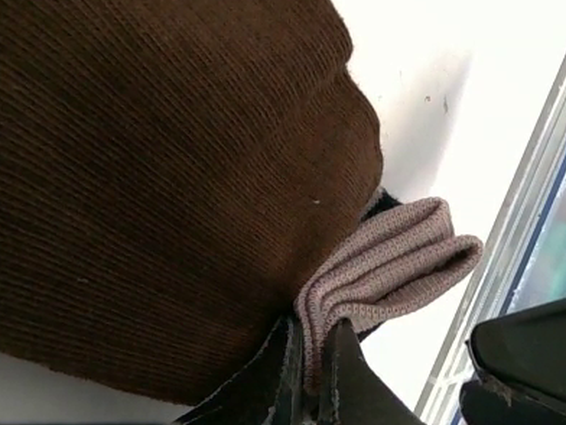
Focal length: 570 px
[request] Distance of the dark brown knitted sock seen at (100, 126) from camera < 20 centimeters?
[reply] Yes
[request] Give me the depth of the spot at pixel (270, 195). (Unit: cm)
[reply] 11.8
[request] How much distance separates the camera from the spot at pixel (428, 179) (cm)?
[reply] 19.6
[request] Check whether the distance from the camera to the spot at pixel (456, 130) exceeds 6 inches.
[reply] Yes
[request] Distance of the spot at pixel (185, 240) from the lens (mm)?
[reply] 106
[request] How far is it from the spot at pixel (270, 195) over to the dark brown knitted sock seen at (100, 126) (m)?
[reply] 0.041
